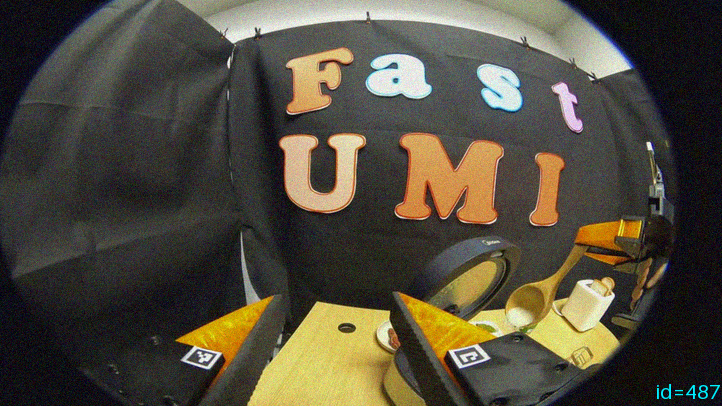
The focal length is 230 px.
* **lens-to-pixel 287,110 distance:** 80.3cm
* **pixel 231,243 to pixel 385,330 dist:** 71.3cm
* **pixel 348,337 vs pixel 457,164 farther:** pixel 457,164
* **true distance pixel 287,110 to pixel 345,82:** 26.5cm
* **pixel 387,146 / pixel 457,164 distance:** 24.9cm
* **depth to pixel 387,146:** 74.8cm
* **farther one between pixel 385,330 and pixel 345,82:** pixel 345,82
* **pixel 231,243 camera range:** 82.5cm
